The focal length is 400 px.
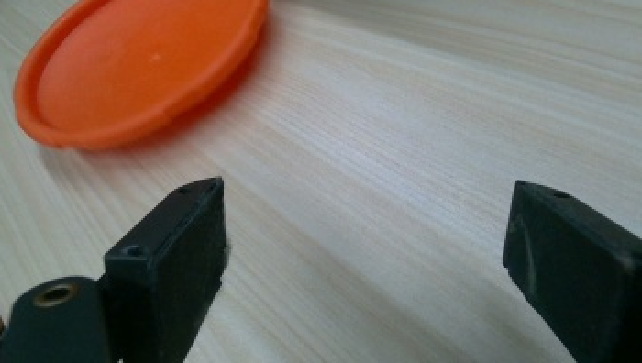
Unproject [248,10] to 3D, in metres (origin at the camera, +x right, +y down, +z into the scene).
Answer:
(-0.039, -0.093, 0.214)

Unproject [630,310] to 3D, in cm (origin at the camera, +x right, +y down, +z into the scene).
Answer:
(4.9, 2.0, 6.2)

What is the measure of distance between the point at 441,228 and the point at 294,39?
128 millimetres

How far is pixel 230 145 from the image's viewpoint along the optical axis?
7.16 inches

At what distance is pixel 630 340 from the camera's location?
0.209ft

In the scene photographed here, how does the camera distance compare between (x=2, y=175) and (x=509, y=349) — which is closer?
(x=509, y=349)

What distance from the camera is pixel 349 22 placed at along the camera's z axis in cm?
20.1

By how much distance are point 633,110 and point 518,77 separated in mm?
40

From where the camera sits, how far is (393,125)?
16.0 cm

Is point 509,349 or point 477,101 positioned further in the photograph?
point 477,101

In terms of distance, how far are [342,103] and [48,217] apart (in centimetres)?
15.3

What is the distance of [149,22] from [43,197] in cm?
11.8

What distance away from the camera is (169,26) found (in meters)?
0.237

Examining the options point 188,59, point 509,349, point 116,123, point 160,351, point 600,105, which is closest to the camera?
point 160,351

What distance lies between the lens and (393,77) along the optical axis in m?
0.173

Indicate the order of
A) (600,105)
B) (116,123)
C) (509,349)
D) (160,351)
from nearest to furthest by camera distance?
1. (160,351)
2. (509,349)
3. (600,105)
4. (116,123)

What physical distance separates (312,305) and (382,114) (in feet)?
0.265

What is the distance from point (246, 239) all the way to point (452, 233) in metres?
0.076

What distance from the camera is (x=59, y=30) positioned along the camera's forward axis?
0.241 meters

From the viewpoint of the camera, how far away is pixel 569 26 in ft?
0.521

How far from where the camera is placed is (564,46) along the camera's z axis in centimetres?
15.5

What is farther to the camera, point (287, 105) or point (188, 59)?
point (188, 59)

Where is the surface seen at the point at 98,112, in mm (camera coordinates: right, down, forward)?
(-117, -36, 209)
